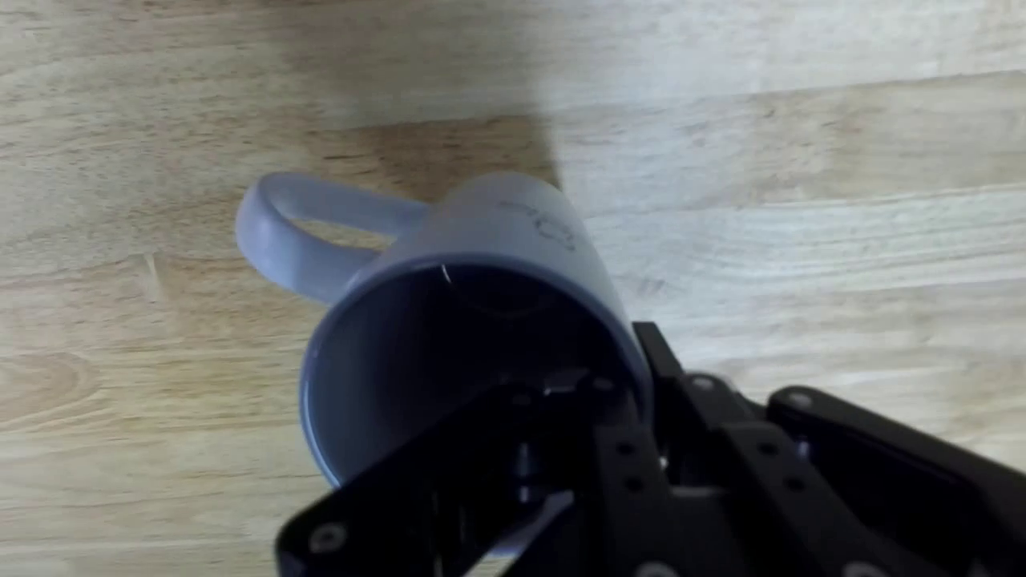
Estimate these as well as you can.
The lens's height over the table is 267 millimeters.
